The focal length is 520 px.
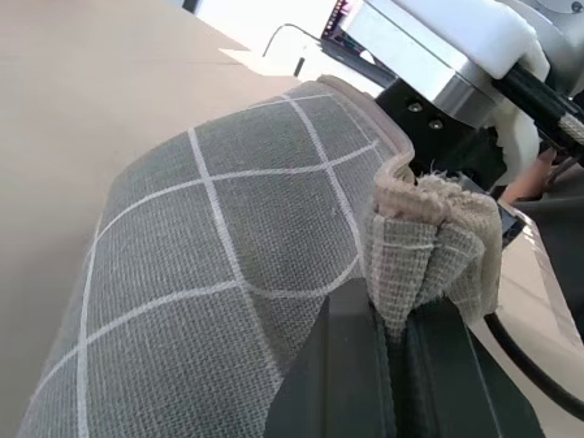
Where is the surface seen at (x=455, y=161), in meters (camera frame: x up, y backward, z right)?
(0.020, -0.181, 0.059)

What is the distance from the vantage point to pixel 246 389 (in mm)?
92

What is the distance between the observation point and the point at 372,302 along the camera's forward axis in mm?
77

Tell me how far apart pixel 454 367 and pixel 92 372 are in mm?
69

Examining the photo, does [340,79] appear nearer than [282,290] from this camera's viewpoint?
No

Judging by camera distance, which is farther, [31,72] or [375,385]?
[31,72]

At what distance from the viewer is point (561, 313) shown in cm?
38.4

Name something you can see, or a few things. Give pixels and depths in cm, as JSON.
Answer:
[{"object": "grey plaid pouch", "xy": [177, 334], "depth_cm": 10.0}]

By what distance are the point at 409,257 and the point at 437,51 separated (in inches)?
3.72

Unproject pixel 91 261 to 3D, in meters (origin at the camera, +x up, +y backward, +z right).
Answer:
(-0.011, -0.134, -0.051)

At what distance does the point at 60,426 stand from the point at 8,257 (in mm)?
91

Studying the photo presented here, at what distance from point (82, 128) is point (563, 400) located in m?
0.253

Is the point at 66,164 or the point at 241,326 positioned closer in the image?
the point at 241,326

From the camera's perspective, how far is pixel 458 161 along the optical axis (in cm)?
18.3

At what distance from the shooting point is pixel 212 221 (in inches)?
5.21

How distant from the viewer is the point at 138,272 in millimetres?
121

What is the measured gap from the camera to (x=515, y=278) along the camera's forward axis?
0.394 m

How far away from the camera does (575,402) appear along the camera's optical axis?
0.169 m
